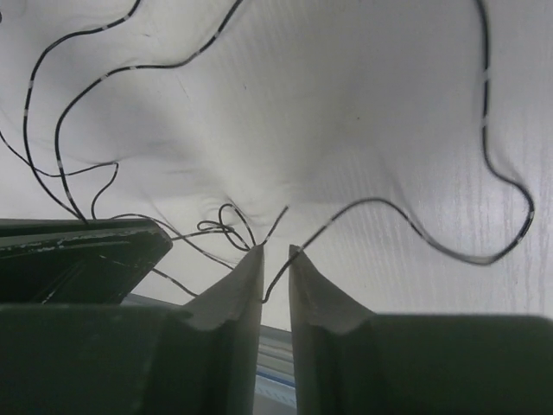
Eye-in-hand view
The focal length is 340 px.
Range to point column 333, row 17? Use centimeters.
Approximately 10.6 centimeters.

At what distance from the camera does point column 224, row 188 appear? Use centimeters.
Approximately 18.8 centimeters.

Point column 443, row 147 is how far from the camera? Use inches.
Approximately 4.6 inches.

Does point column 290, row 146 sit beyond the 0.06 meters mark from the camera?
Yep.

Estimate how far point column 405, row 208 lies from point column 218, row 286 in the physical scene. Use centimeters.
Approximately 8.9 centimeters.

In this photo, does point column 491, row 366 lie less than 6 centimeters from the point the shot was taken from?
Yep.

